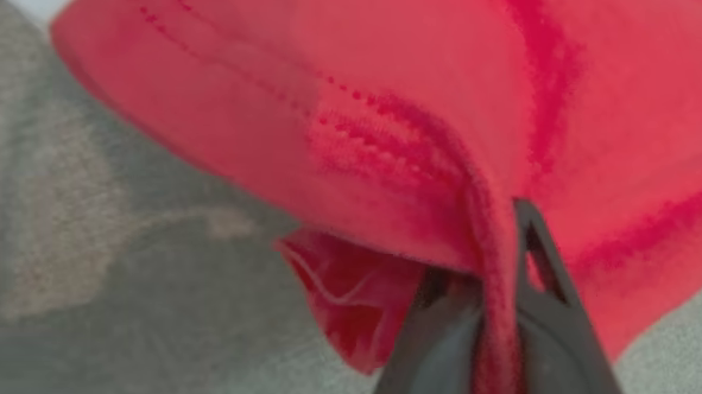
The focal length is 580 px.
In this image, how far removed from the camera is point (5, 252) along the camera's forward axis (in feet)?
0.47

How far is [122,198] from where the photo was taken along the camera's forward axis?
0.15 m

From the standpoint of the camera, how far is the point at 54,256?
0.14 metres

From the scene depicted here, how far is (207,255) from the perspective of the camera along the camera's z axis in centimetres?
15.4

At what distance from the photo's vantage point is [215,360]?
157 millimetres

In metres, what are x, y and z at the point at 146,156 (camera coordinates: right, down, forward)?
(-0.044, -0.010, 0.148)

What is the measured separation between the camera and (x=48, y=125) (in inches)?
5.60

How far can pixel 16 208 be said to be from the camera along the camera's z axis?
0.14m

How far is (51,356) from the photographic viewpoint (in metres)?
0.15

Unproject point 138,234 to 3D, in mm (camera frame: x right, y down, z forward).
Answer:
(-46, 8, 149)

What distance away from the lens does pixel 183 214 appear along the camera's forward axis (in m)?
0.15
